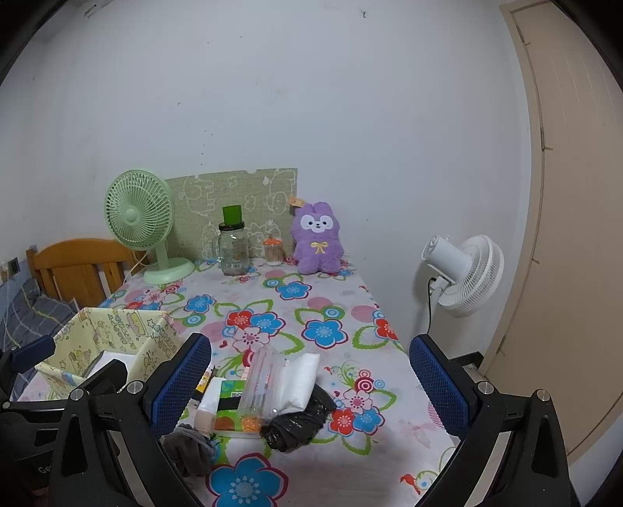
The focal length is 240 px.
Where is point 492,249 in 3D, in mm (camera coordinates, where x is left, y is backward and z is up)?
(-547, -565, 55)

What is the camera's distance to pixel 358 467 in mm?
184

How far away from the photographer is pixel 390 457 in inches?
7.48

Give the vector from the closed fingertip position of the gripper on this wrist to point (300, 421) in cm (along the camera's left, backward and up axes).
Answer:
(1.1, -8.6, -12.6)

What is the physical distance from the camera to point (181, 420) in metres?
0.226

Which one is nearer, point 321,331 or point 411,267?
point 321,331

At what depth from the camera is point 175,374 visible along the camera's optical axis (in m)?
0.074

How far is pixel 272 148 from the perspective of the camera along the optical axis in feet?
2.145

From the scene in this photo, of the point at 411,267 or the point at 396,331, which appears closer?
the point at 411,267

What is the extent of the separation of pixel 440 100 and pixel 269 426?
0.998 metres

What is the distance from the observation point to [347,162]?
2.256 ft

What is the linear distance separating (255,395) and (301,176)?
0.626m

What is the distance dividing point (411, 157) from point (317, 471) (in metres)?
0.838

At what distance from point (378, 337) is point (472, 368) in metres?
1.221

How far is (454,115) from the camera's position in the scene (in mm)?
630

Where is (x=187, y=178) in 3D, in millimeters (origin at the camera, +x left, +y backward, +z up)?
(391, -658, 285)

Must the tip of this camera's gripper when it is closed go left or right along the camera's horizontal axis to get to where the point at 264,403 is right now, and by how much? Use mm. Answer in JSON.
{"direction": "left", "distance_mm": 47}

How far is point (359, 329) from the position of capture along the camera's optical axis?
0.421 meters

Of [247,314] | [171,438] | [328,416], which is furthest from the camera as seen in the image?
[247,314]

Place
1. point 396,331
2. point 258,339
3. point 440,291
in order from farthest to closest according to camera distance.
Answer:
1. point 396,331
2. point 440,291
3. point 258,339

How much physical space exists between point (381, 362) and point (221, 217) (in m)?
0.625

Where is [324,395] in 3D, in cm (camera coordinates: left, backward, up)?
(-1.8, -25.8, -15.3)

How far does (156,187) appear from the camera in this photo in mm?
471

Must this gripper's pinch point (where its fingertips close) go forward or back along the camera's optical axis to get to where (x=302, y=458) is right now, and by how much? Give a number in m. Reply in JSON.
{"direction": "forward", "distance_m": 0.069}

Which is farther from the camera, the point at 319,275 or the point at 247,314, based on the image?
the point at 319,275

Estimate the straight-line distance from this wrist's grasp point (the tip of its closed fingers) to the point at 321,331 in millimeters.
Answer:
297

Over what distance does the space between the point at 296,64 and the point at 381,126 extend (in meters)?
0.337
